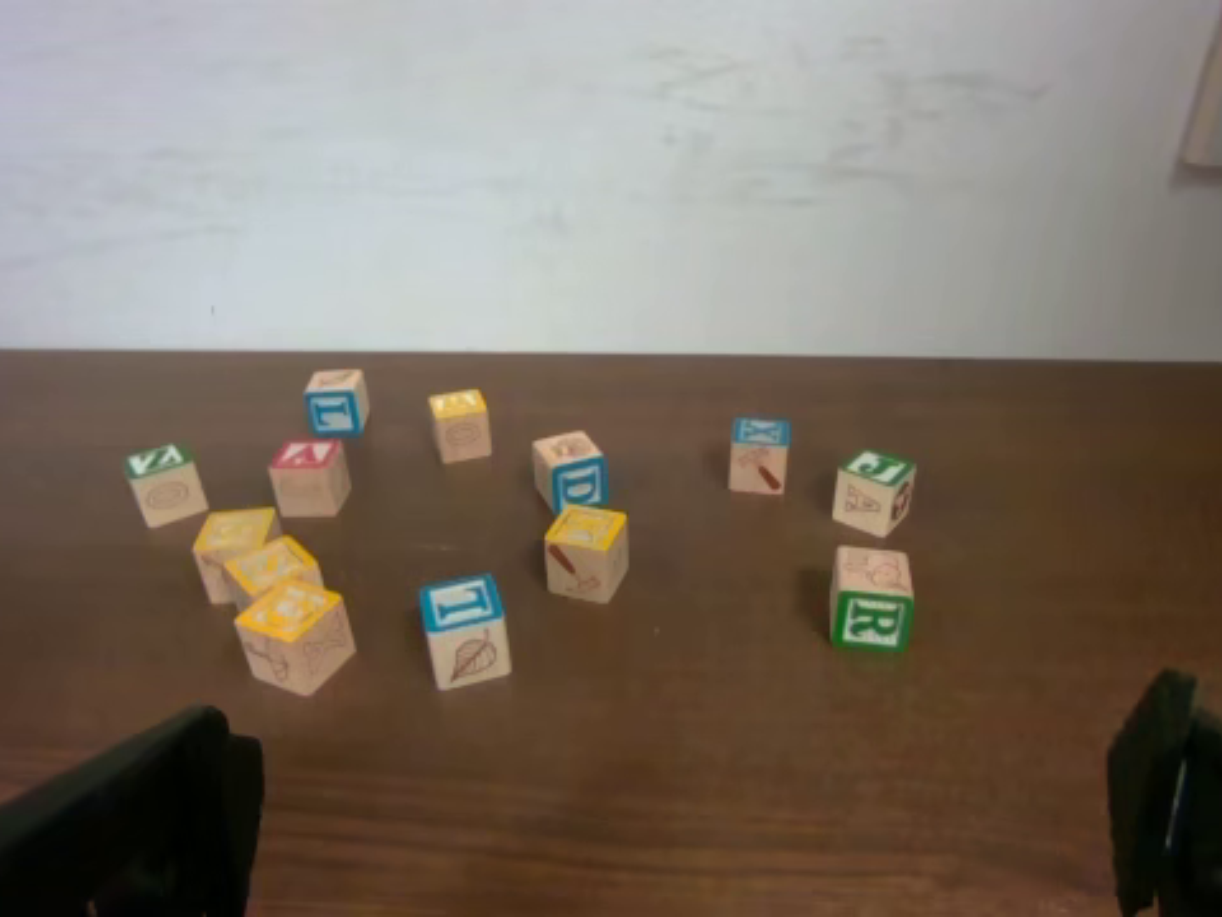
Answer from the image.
### Looking at the cube at x=584, y=543, how wide is it? Answer in a sentence.
The physical width of the cube at x=584, y=543 comes out to 37 mm.

### how far away is the cube at x=584, y=543 from the camera in this shot
Answer in a sentence.
The cube at x=584, y=543 is at a depth of 364 mm.

### At what distance from the camera does the green block at x=871, y=615 appear? Answer in a sentence.
The camera is separated from the green block at x=871, y=615 by 338 mm.

